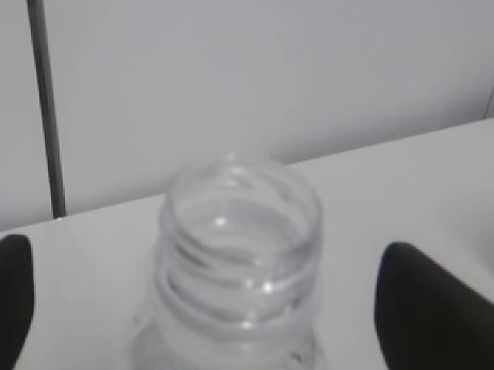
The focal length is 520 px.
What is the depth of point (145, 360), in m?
0.267
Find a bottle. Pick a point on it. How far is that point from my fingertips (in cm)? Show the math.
Where the fingertips would meet: pixel (211, 261), depth ≈ 12.0 cm
Bottle: pixel (226, 319), depth ≈ 29.1 cm
Forward = object depth - fingertip depth = 29.1 - 12.0 = 17.1 cm
Right of the fingertips ≈ 1.2 cm
Down from the fingertips ≈ 7.7 cm
Distance = √(forward² + right² + down²) = √(17.1² + 1.2² + 7.7²) = 18.8 cm
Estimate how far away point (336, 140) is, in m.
0.449
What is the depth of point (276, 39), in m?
0.368
